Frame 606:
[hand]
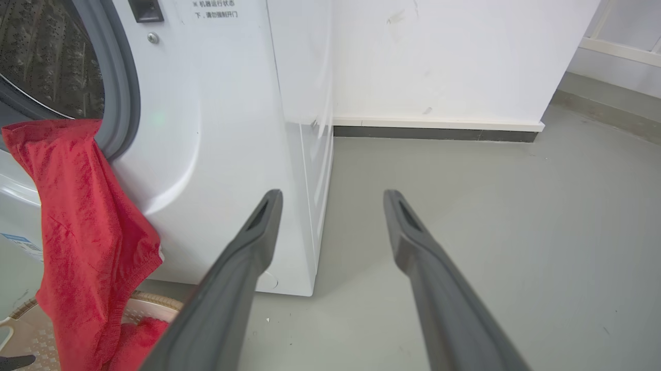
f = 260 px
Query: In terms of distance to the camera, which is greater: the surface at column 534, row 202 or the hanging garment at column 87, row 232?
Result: The surface at column 534, row 202
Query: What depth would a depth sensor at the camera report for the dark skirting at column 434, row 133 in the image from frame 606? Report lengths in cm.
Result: 86.8 cm
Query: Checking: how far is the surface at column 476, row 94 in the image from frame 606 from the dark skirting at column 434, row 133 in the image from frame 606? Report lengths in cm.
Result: 17.0 cm
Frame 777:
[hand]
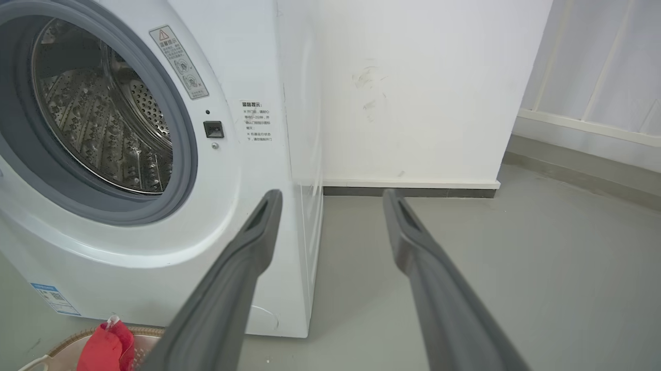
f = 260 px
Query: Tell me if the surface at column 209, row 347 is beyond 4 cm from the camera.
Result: Yes
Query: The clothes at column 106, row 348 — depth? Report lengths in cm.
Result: 39.6 cm
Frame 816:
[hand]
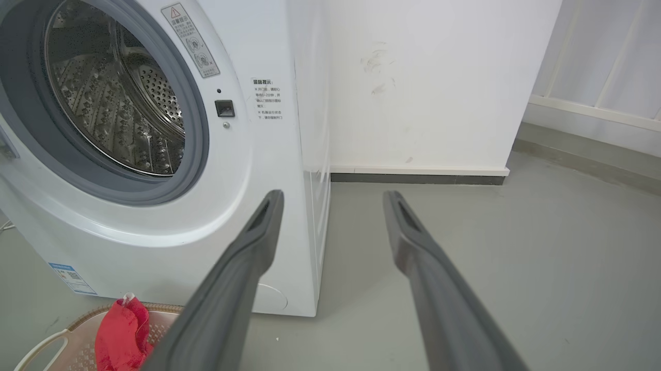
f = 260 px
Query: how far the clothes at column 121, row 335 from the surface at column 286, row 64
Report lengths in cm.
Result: 50.8 cm
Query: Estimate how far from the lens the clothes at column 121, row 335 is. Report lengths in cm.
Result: 40.8 cm
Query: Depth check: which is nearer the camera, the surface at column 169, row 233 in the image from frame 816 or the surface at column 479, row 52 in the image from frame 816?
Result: The surface at column 169, row 233 in the image from frame 816
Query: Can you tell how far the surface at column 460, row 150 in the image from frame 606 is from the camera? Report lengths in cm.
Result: 83.8 cm
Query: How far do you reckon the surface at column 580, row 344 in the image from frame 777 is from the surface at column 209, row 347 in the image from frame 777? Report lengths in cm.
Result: 81.8 cm
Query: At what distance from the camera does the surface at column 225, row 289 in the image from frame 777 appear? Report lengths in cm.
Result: 6.7 cm
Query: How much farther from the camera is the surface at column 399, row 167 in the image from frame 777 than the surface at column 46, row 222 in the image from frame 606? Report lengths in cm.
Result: 67.0 cm
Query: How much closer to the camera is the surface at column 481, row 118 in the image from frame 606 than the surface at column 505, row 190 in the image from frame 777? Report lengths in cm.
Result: 24.5 cm
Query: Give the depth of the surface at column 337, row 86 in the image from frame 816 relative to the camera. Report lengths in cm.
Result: 88.9 cm
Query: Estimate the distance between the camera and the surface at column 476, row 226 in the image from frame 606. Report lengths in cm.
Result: 61.0 cm
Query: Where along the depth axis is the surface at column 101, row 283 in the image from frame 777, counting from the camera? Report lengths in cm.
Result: 48.4 cm
